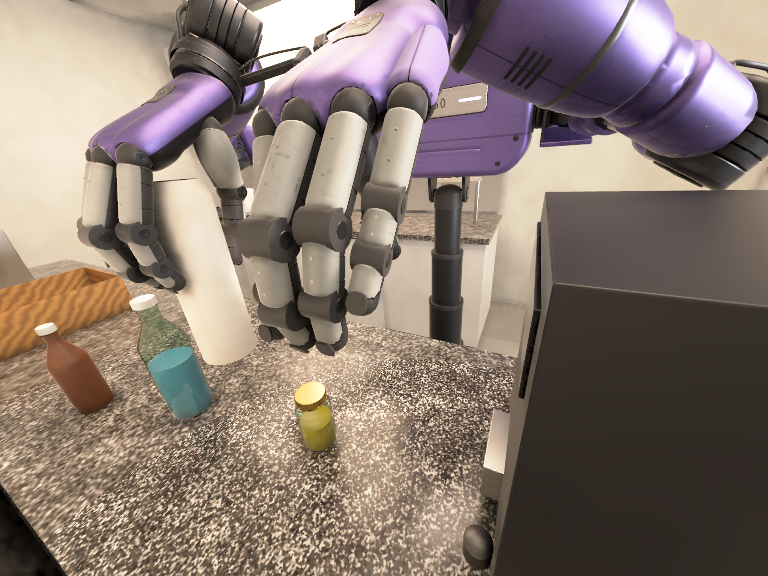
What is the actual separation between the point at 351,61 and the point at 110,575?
724 mm

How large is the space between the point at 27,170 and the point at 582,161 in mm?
4551

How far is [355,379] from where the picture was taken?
2.457 ft

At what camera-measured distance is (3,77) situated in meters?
2.242

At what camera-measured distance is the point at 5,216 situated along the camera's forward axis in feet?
7.676

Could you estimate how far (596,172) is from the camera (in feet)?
6.977

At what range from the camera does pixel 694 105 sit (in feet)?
1.017

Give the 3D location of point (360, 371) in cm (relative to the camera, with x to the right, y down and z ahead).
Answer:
(-6.5, 22.9, 77.6)

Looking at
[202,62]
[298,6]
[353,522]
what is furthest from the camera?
[298,6]

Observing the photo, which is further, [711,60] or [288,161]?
[711,60]

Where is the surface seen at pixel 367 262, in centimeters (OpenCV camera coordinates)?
(-1.0, -1.6, 17.2)

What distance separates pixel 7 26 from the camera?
222.7cm

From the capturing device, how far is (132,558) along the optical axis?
1.420ft

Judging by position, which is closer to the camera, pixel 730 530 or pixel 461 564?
pixel 730 530

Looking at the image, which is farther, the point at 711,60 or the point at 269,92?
the point at 711,60

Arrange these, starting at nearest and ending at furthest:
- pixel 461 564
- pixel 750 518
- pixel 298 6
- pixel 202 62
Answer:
pixel 750 518 → pixel 202 62 → pixel 461 564 → pixel 298 6

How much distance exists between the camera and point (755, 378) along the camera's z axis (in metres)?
0.137

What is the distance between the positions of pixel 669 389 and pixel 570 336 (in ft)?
0.182

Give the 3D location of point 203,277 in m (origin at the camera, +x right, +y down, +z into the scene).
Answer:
(-0.239, -0.014, 0.373)

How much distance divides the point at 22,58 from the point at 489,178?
3976 mm

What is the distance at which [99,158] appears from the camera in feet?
0.982

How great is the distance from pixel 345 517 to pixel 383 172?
537mm

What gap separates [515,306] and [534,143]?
143.6 centimetres
